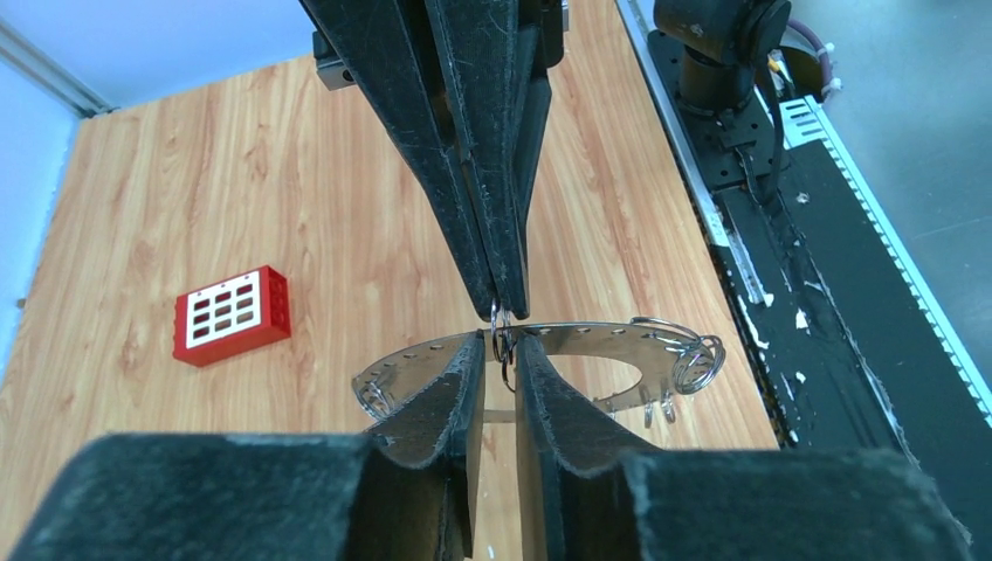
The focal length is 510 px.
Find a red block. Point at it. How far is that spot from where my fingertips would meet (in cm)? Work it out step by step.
Where the fingertips would meet: pixel (500, 344), depth ~ 14.9 cm
Red block: pixel (232, 314), depth ~ 44.9 cm
Ahead = object depth - fingertip depth = 44.9 - 14.9 = 30.0 cm
Right of the fingertips ~ -24.2 cm
Down from the fingertips ~ 0.9 cm
Straight-line distance = sqrt(ahead**2 + right**2 + down**2) = sqrt(30.0**2 + (-24.2)**2 + 0.9**2) = 38.6 cm
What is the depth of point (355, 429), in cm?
41.6
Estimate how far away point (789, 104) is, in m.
0.46
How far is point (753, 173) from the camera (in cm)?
42.5
